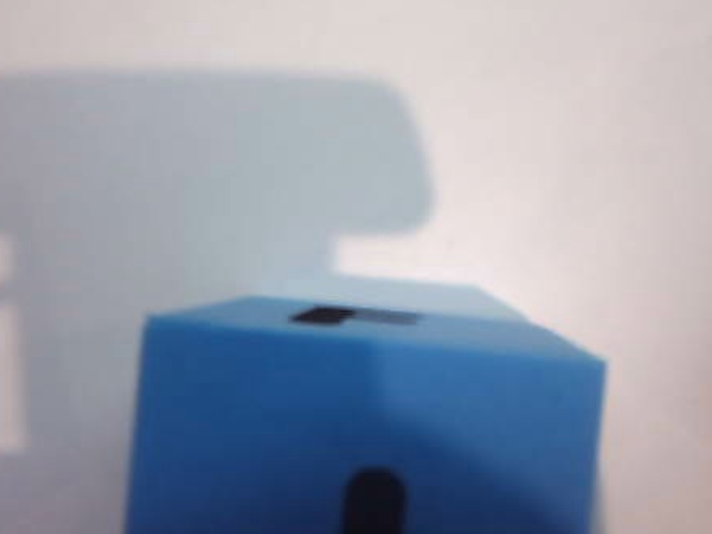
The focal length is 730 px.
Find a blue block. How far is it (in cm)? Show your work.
Pixel: (360, 481)
Edges: (133, 476), (588, 515)
Size in pixels = sqrt((588 - 133)**2 + (515 - 476)**2) = 457 px
Real size ~ 4.8 cm
Depth = focal length * real size / size in pixels = 730 * 4.8 / 457 = 7.7 cm
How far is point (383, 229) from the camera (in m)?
0.128
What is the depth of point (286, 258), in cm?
12.7
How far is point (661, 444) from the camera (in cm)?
13.2
